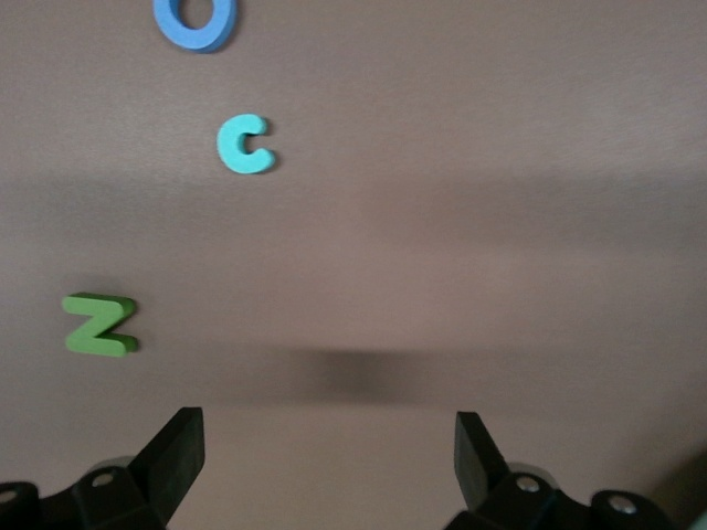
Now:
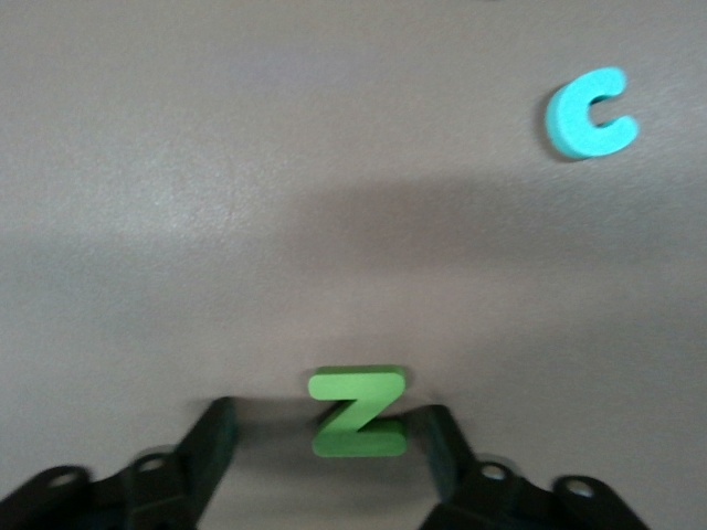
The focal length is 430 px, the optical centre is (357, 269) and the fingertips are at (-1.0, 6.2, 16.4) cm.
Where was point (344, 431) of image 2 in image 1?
[86, 336]
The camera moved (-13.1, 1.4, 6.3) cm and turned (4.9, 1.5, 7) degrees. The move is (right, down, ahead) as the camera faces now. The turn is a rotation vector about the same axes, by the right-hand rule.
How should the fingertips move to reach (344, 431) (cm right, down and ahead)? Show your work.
Match in image 1: (86, 336)
Lens distortion: small
Without the rotation = (86, 336) rotated by (-4.9, -1.5, -7) degrees = (77, 410)
Disparity in x = 77 − 344 = -267 px
Pixels from centre = 77 − 357 = -280 px
Depth = (focal length × move right − pixels from centre × move ahead) ÷ disparity = (430 × (-13.1) − (-280) × 6.3) ÷ (-267) = (-5633 − (-1764)) ÷ (-267) = -3869 ÷ (-267) = 14.5 cm
Right of the camera = (x − centre x) × depth ÷ focal length = (344 − 357) × 14.5 ÷ 430 = -0.4 cm
Down from the camera = (y − centre y) × depth ÷ focal length = (431 − 269) × 14.5 ÷ 430 = 5.5 cm
From the fingertips = (right, down, depth) − fingertips = (-0.4, 5.5, 14.5) − (-1.0, 6.2, 16.4) = (0.6, -0.7, -1.9) cm
Between the fingers? yes
